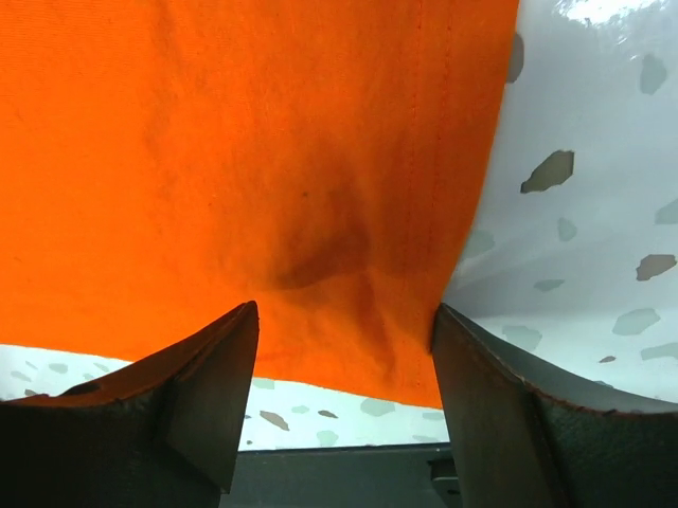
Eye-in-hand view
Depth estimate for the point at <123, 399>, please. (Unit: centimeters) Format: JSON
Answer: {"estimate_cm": 6.1}
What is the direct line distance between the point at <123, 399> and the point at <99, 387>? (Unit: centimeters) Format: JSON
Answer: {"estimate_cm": 1.5}
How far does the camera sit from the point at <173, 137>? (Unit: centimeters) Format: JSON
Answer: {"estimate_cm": 12.6}
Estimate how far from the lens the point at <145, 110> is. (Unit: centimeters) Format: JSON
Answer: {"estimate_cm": 12.3}
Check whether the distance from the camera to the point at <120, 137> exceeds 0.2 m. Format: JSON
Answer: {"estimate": false}
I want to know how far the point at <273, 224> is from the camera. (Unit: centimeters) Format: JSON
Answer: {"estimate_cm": 13.6}
